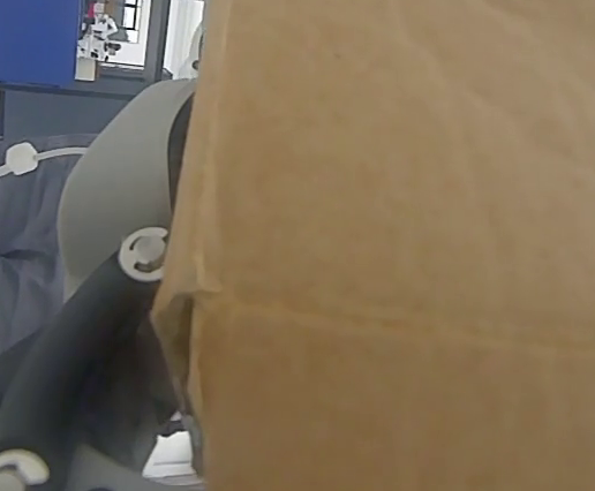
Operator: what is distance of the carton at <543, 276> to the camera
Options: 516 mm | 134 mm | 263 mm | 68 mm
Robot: 68 mm
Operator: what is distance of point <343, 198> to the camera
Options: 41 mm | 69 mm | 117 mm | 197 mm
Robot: 69 mm
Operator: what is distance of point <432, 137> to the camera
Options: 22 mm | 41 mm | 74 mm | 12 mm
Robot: 74 mm
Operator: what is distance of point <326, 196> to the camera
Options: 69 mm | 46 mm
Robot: 69 mm
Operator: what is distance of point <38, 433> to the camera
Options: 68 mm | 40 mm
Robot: 68 mm
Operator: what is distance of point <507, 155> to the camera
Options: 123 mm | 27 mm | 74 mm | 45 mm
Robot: 74 mm
